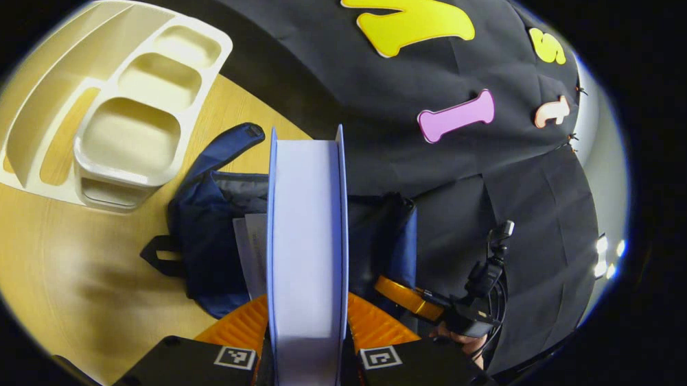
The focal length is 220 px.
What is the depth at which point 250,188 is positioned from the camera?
1.010ft

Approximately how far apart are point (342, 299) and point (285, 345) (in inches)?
1.72

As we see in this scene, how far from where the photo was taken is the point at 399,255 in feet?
0.929

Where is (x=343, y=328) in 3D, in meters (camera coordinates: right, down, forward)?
(0.003, 0.077, 0.091)

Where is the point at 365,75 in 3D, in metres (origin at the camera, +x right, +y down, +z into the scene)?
(0.063, -0.315, 0.448)

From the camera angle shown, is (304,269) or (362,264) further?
(362,264)

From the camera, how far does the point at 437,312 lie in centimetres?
22.8

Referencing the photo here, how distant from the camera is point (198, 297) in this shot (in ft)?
0.709

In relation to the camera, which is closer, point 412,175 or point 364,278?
point 364,278

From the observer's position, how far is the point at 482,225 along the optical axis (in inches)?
33.00

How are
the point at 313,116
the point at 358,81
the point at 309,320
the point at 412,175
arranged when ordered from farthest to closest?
the point at 412,175 > the point at 313,116 > the point at 358,81 > the point at 309,320

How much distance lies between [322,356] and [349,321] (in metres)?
0.029

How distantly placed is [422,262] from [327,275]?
90.0 centimetres

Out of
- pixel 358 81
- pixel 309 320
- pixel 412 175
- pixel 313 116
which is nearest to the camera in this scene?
pixel 309 320

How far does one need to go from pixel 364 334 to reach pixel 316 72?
1.707 feet

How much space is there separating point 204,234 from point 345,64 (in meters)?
0.470

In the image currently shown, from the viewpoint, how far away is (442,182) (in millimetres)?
926

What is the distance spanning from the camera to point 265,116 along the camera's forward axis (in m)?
0.490

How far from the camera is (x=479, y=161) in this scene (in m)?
0.844

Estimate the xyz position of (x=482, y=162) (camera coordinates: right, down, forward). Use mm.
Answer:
(649, -163, 854)

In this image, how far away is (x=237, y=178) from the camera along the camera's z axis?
292mm

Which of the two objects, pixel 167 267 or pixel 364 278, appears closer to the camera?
pixel 167 267

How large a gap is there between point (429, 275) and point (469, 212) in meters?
0.360
